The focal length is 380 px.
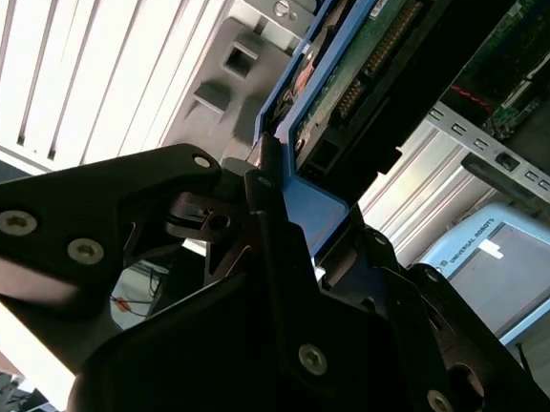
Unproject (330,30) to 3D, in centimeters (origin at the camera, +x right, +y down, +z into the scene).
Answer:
(2.6, -8.3, 17.7)

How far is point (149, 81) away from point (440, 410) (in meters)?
0.446

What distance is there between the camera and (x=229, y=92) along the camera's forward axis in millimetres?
434

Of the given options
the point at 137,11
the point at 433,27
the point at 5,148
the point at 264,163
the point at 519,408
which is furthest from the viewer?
the point at 5,148

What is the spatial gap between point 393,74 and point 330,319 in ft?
0.258

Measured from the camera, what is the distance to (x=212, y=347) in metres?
0.066

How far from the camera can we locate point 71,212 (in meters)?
0.075

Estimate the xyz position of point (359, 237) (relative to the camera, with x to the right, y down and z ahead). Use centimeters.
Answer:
(2.8, 1.1, 12.6)

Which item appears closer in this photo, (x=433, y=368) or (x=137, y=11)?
(x=433, y=368)

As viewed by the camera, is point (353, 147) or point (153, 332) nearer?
point (153, 332)

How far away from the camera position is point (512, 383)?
9.1 cm

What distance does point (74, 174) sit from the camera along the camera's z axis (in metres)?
0.083

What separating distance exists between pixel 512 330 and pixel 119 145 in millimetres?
647

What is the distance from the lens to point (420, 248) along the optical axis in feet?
1.787

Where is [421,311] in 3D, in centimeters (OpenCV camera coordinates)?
(3.6, 2.6, 9.3)

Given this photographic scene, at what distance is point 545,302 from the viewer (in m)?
0.564

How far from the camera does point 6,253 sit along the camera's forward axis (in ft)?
0.203

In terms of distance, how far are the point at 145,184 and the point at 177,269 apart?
134.3cm

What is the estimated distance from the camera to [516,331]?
596 mm

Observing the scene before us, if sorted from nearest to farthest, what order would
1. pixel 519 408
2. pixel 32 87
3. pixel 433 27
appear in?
pixel 519 408 < pixel 433 27 < pixel 32 87

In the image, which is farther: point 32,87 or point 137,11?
point 32,87

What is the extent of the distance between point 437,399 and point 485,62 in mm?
417

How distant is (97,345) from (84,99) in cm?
45.8
